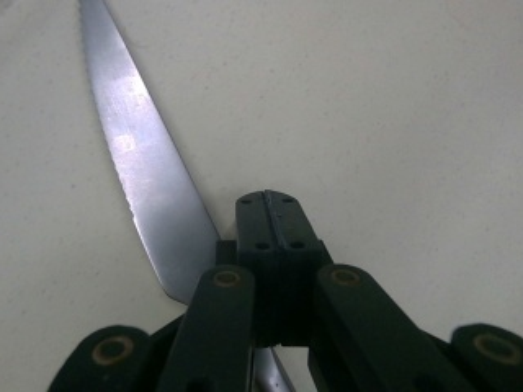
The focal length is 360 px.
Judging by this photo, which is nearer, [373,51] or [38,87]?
[38,87]

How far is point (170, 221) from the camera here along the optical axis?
0.10 m

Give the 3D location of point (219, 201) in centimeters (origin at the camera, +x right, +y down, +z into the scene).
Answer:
(-1.4, 0.2, 11.7)

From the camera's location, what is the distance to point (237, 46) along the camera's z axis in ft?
0.40

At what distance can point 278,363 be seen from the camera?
0.10 meters

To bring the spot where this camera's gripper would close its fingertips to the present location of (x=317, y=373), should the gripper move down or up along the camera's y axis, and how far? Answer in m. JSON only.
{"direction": "down", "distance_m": 0.030}

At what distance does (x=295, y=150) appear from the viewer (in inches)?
4.90

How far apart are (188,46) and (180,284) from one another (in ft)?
0.26

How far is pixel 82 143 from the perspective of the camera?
4.23 inches

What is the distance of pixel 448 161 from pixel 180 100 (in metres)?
0.10

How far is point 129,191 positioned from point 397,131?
0.321ft

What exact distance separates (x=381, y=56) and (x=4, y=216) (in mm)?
140

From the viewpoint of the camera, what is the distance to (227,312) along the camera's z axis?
0.06m

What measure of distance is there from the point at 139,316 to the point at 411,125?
0.384ft

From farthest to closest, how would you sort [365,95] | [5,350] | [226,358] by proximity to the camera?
[365,95] > [5,350] > [226,358]

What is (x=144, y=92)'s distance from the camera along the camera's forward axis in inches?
4.45

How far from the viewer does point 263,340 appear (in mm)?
78

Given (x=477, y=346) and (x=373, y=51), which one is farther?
(x=373, y=51)

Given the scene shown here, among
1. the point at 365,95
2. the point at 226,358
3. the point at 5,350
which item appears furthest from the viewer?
the point at 365,95

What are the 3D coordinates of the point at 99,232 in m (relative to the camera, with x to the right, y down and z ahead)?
(-0.051, 0.011, 0.107)

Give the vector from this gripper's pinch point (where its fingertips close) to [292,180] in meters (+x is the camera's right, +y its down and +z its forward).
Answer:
(0.009, -0.013, 0.009)

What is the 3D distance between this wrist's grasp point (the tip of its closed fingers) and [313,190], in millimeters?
22

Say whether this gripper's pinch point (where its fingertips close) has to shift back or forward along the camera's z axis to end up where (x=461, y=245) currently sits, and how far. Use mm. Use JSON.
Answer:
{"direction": "forward", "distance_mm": 24}

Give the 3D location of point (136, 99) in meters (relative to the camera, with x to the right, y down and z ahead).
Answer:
(-0.041, -0.032, 0.112)

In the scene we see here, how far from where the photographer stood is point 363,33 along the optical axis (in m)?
0.14

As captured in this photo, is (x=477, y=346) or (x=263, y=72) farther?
(x=263, y=72)
